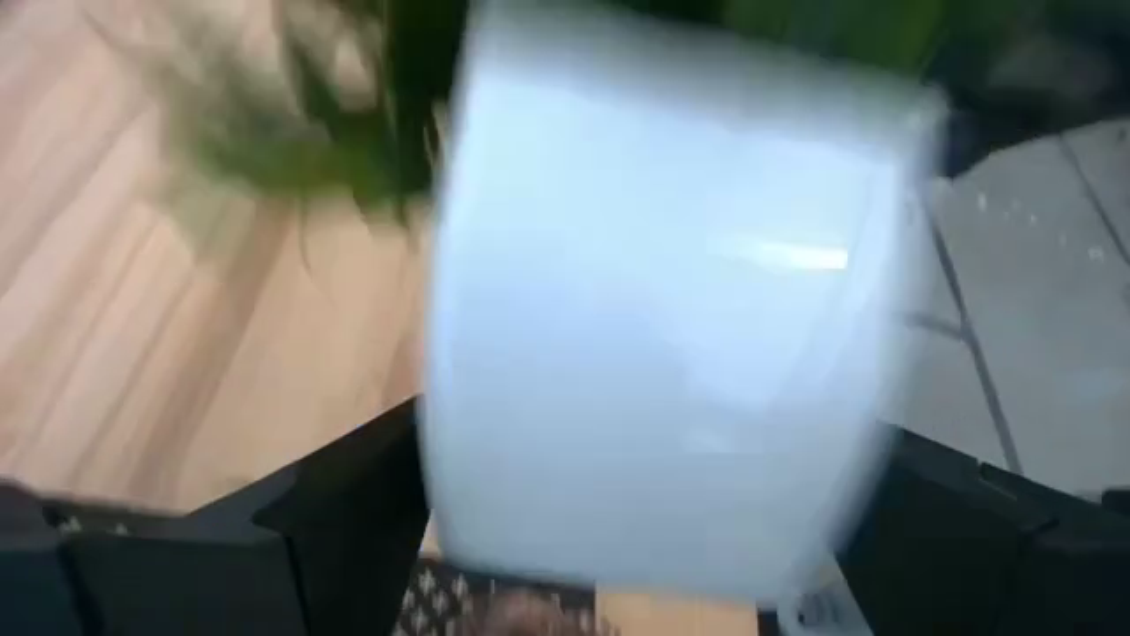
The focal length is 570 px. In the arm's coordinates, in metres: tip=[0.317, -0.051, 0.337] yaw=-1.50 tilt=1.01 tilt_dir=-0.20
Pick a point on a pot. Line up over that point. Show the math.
Pot: at (664, 302)
Where the gripper would land: (622, 423)
Gap right in the picture ≈ -0.009 m (measured in the arm's xy plane; from this camera angle, the point appears right of the landing spot)
Gap up in the picture ≈ 0.005 m
Picture right, in the arm's axes = (cos(yaw), sin(yaw)) = (cos(-1.50), sin(-1.50)) = (0.071, -0.997)
Picture up, in the arm's axes = (-sin(yaw), cos(yaw)) = (0.997, 0.071)
Move = gap right · picture right + gap up · picture up = -0.009 · (0.071, -0.997) + 0.005 · (0.997, 0.071) = (0.004, 0.009) m
New position = tip + move = (0.317, -0.051) + (0.004, 0.009) = (0.321, -0.042) m
Distance to move = √(0.004² + 0.009²) = 0.010 m
Lined up to begin with (within 0.02 m)? 0.010 < 0.02, so yes
